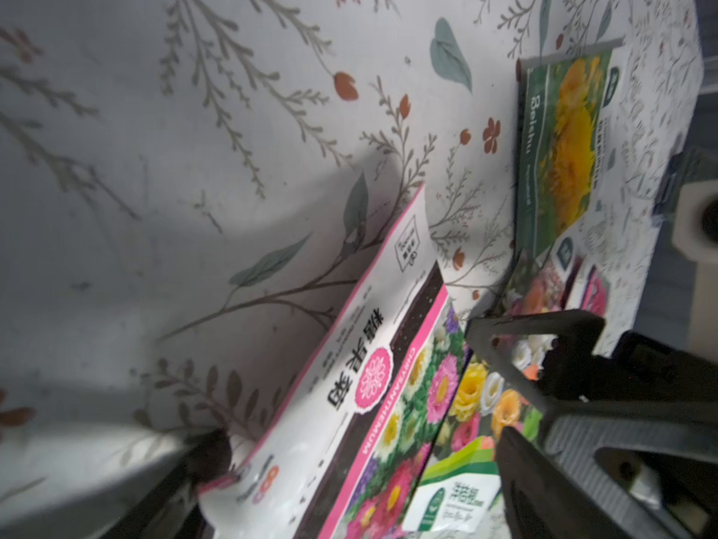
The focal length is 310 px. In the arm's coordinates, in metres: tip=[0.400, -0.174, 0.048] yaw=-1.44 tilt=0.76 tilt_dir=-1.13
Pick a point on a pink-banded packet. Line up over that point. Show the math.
Pink-banded packet: at (375, 378)
Spot straight below the gripper: (336, 425)
Offset right in the picture ≈ 0.020 m
Offset up in the picture ≈ 0.007 m
Picture right, in the arm's axes = (cos(yaw), sin(yaw)) = (cos(-1.44), sin(-1.44)) = (0.130, -0.991)
Picture up, in the arm's axes = (-sin(yaw), cos(yaw)) = (0.991, 0.130)
Move = offset right × picture right + offset up × picture up = 0.020 × (0.130, -0.991) + 0.007 × (0.991, 0.130) = (0.010, -0.019) m
New position = tip + move = (0.400, -0.174) + (0.010, -0.019) = (0.410, -0.193) m
Distance to move = √(0.010² + (-0.019)²) = 0.021 m
Lined up before the move (within 0.02 m)? 0.021 ≥ 0.02, so no
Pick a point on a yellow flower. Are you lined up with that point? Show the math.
Yellow flower: at (567, 142)
Spot straight below the gripper: (336, 425)
Offset right in the picture ≈ 0.205 m
Offset up in the picture ≈ 0.100 m
Picture right, in the arm's axes = (cos(yaw), sin(yaw)) = (cos(-1.44), sin(-1.44)) = (0.130, -0.991)
Picture up, in the arm's axes = (-sin(yaw), cos(yaw)) = (0.991, 0.130)
Move = offset right × picture right + offset up × picture up = 0.205 × (0.130, -0.991) + 0.100 × (0.991, 0.130) = (0.126, -0.190) m
New position = tip + move = (0.400, -0.174) + (0.126, -0.190) = (0.526, -0.364) m
Distance to move = √(0.126² + (-0.190)²) = 0.228 m
Lined up (within 0.02 m)? 0.228 ≥ 0.02, so no
